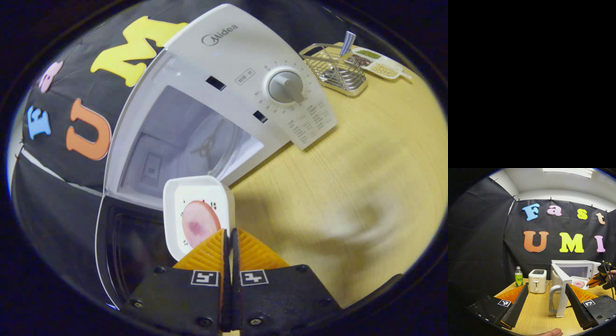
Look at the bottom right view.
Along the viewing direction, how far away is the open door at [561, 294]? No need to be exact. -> 17 centimeters
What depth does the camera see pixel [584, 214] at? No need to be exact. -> 80 centimeters
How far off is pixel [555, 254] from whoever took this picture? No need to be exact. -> 84 centimeters
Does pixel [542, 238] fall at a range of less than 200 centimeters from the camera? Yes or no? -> yes
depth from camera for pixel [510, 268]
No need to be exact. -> 85 centimeters
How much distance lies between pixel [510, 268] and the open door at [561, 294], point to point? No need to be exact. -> 76 centimeters
